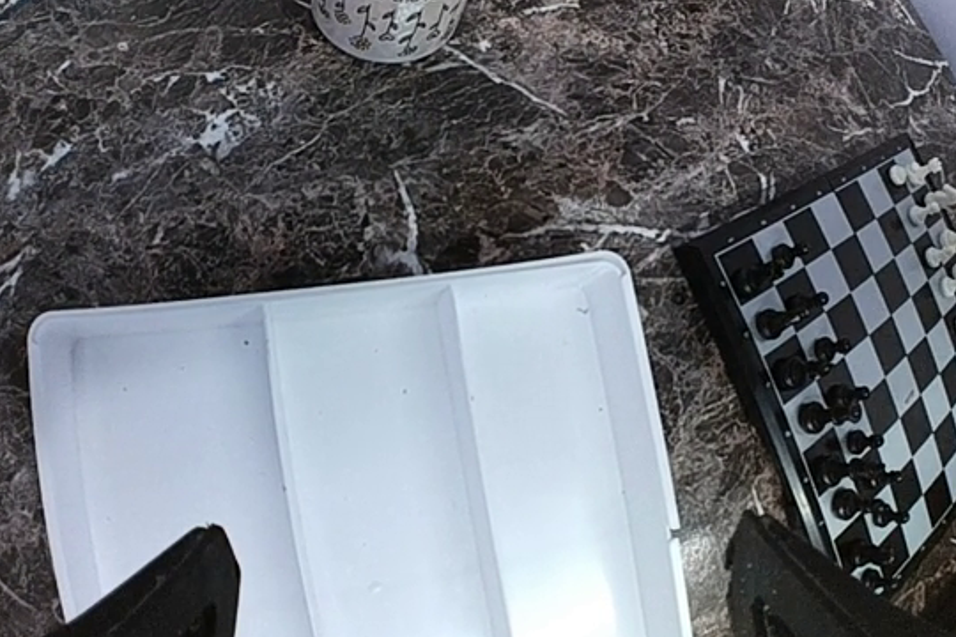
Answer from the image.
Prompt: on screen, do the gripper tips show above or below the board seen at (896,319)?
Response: below

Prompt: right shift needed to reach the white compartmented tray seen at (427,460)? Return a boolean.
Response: false

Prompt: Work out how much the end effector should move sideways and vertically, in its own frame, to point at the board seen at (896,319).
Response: 29.1cm to the right, 10.2cm down

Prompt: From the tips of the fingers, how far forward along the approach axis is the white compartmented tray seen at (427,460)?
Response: 14.0cm

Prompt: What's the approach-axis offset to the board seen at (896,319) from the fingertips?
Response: 23.5cm

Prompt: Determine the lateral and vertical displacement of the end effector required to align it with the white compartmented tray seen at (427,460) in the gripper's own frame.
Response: 2.3cm to the left, 11.2cm down

